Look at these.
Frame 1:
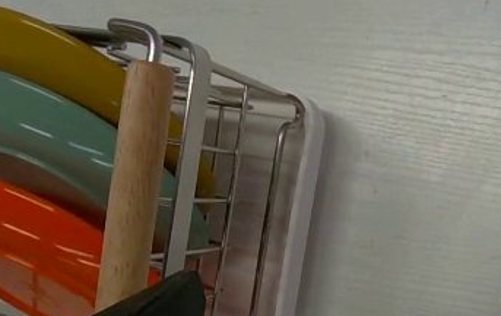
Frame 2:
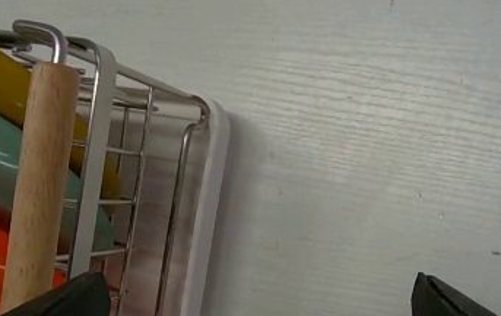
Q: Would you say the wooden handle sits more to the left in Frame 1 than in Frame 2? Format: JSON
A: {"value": "no"}
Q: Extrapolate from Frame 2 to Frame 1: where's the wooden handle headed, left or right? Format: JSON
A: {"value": "right"}
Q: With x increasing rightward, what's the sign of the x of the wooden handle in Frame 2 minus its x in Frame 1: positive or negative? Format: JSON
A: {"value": "negative"}
